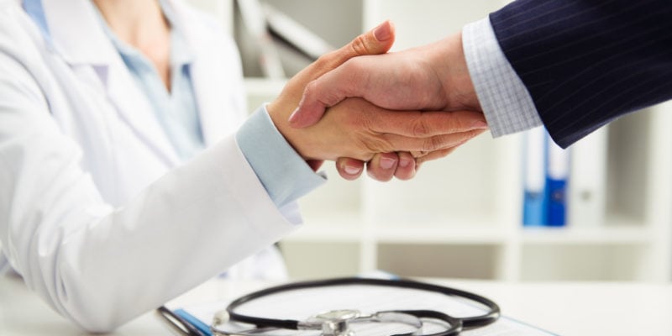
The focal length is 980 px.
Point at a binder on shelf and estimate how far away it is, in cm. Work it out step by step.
Location: (588, 180)
Opposite edges: (583, 225), (593, 132)
Apparent span = sqrt((593 - 583)^2 + (225 - 132)^2) = 94 px
Real span ≈ 26.0 cm
Depth = focal length * real span / apparent span = 980 * 26.0 / 94 = 271.1 cm
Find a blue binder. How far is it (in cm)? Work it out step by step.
Location: (556, 183)
Opposite edges: (549, 136), (556, 226)
Apparent span = sqrt((556 - 549)^2 + (226 - 136)^2) = 90 px
Real span ≈ 25.0 cm
Depth = focal length * real span / apparent span = 980 * 25.0 / 90 = 272.2 cm
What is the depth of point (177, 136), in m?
2.022
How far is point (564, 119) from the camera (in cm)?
140.1
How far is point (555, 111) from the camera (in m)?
1.400
